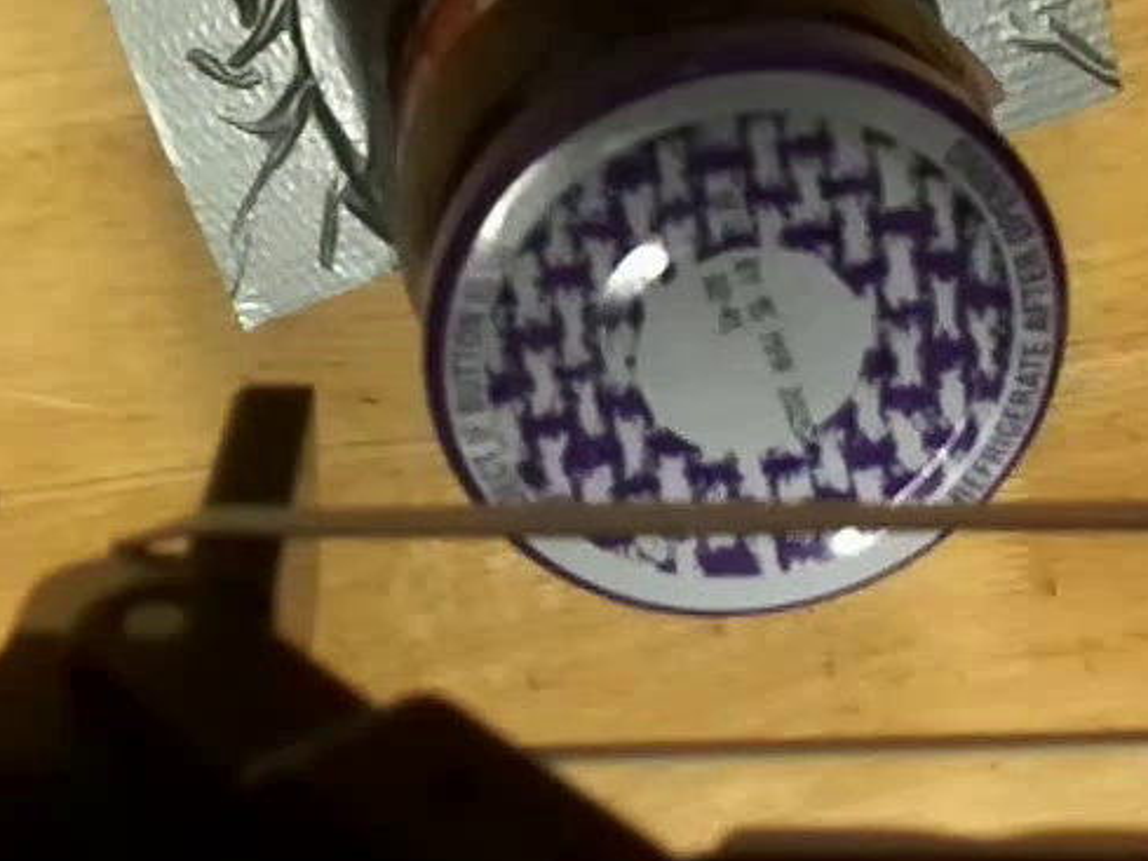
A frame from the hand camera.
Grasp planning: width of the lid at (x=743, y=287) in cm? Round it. About 6 centimeters, judging by the image.
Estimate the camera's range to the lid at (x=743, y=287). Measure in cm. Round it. 16 centimeters from the camera.
